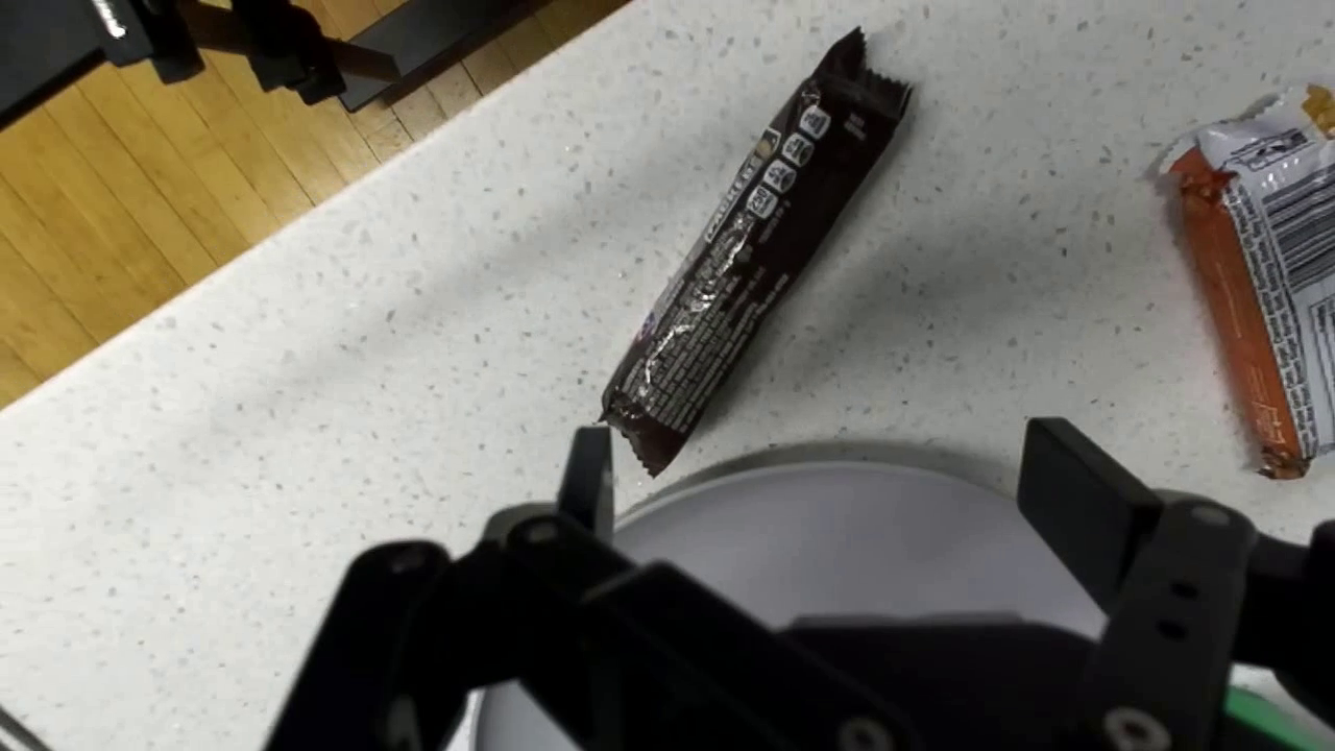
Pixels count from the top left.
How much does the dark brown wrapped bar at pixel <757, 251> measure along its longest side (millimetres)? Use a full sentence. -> Along its longest axis, the dark brown wrapped bar at pixel <757, 251> measures 132 mm.
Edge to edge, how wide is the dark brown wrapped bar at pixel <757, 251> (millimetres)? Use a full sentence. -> Measured across, the dark brown wrapped bar at pixel <757, 251> comes to 31 mm.
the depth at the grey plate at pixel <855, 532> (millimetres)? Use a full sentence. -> The grey plate at pixel <855, 532> is at a depth of 270 mm.
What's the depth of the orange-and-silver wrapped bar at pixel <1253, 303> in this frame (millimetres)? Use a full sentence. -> The depth of the orange-and-silver wrapped bar at pixel <1253, 303> is 229 mm.
